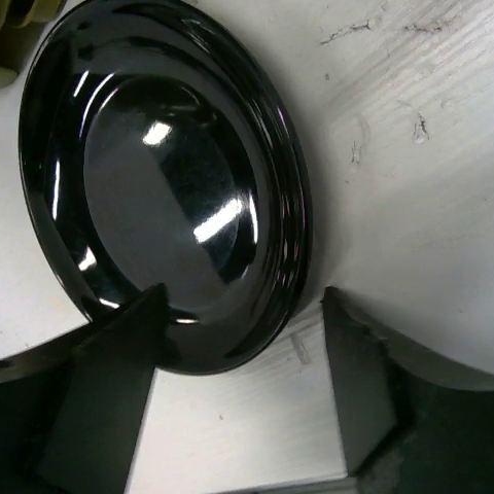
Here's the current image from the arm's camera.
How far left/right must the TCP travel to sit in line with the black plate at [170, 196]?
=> 3.1 centimetres left
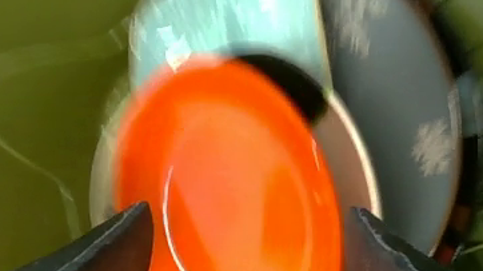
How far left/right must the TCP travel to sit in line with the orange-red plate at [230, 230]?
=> 1.4 centimetres left
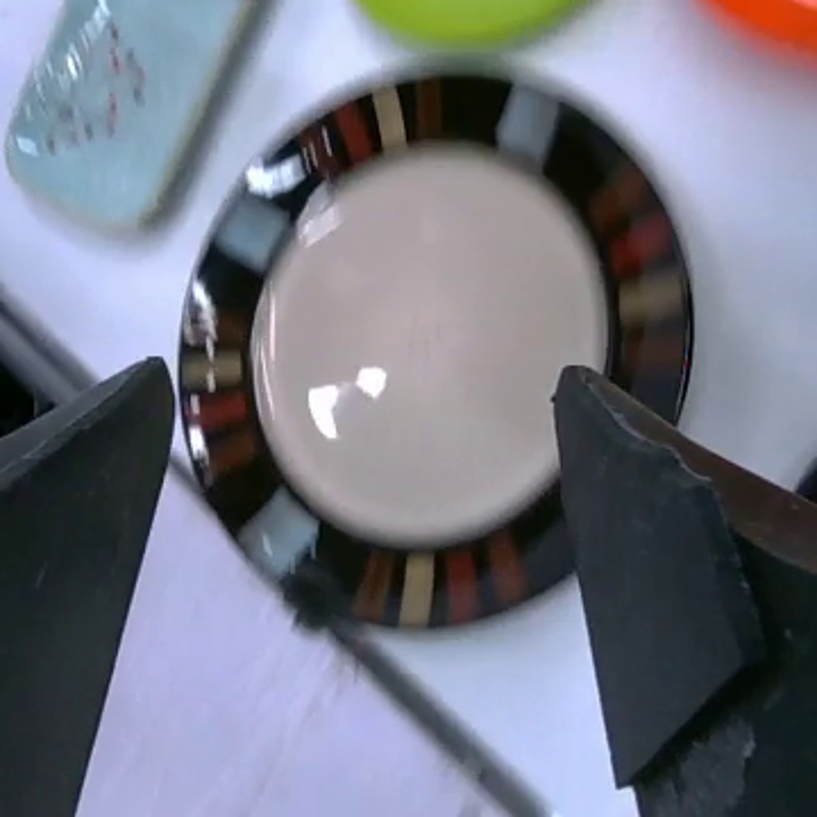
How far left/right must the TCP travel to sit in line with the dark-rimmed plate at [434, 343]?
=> 2.0 centimetres right
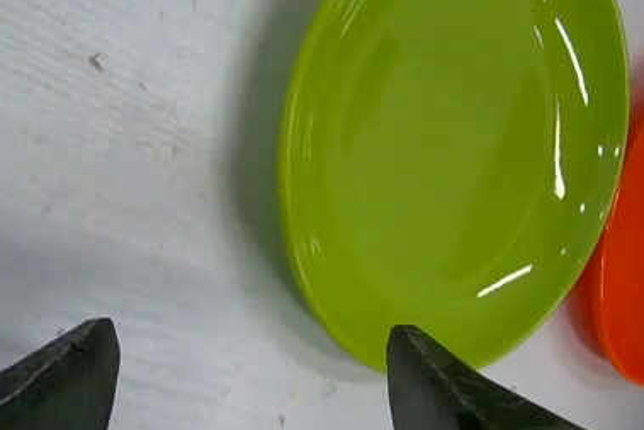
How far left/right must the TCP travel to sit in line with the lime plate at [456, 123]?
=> 6.4 centimetres right
